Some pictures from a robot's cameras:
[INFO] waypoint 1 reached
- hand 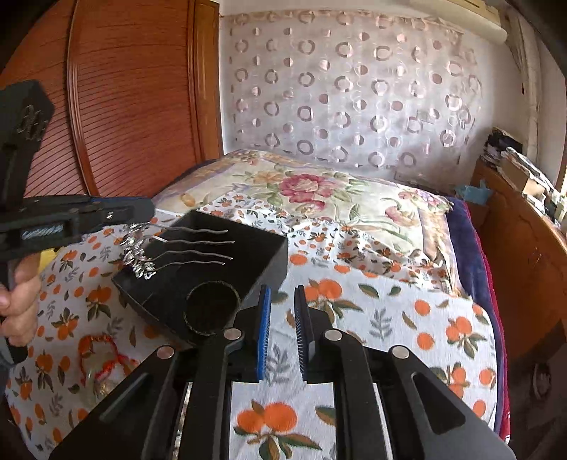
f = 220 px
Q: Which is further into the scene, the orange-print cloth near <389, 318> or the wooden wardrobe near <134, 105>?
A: Farther: the wooden wardrobe
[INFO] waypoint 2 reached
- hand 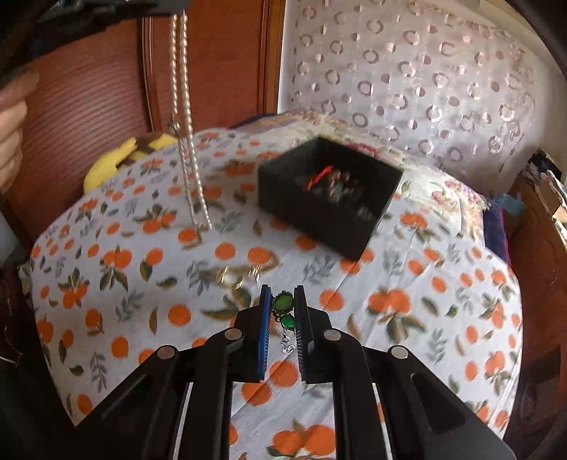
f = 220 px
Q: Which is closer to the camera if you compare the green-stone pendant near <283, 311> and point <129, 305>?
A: Closer: the green-stone pendant near <283, 311>
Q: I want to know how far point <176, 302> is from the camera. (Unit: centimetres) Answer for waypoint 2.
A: Close to 16.6 centimeters.
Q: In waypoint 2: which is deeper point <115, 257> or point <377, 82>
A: Point <377, 82> is the more distant one.
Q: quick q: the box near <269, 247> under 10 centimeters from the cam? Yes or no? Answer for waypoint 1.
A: no
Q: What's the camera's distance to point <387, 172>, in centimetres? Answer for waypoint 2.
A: Close to 24.2 centimeters.
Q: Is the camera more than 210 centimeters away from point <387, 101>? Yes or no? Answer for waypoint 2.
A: no
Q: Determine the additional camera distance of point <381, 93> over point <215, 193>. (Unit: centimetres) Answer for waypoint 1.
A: 41.7 centimeters farther.
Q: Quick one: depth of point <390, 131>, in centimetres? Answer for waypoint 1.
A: It's about 148.0 centimeters away.
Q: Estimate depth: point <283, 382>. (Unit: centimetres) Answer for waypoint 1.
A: 14.8 centimeters or so.
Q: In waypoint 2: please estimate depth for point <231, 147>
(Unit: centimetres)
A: 36.1 centimeters from the camera.
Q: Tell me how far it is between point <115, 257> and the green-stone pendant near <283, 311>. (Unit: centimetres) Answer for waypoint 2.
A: Roughly 20.1 centimeters in a straight line.
